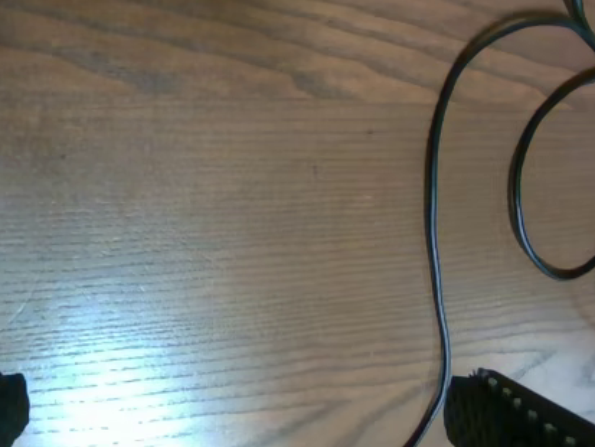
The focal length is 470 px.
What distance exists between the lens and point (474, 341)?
34.1 centimetres

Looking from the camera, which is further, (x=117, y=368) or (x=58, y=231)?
(x=117, y=368)

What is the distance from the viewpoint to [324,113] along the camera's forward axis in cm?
24.9

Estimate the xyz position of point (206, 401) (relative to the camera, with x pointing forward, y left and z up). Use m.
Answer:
(0.249, 0.050, -0.097)

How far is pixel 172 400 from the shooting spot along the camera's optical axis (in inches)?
9.41

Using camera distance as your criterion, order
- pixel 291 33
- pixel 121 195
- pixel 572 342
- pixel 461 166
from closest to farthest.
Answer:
pixel 121 195
pixel 291 33
pixel 461 166
pixel 572 342

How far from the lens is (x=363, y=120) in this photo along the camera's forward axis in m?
0.261

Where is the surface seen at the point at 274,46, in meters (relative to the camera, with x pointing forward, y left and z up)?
(0.228, 0.012, 0.086)

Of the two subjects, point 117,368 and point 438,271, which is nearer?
point 117,368

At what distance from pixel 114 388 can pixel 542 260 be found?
301 mm

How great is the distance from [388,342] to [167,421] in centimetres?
14.3

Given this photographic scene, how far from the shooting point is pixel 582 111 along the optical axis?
1.126ft

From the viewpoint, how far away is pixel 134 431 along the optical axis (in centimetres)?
23.2

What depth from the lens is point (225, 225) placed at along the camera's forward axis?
0.234m

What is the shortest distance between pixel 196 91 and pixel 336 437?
0.742 feet

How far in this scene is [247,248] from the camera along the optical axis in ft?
0.796

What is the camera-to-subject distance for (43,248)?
0.195 m

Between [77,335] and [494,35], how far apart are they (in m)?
0.285

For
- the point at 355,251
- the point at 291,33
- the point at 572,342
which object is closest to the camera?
the point at 291,33

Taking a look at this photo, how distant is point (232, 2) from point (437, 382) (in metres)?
0.272

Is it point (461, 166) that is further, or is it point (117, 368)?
point (461, 166)

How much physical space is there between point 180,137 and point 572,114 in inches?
10.66

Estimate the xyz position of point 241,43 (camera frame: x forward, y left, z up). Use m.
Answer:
(0.220, 0.027, 0.085)
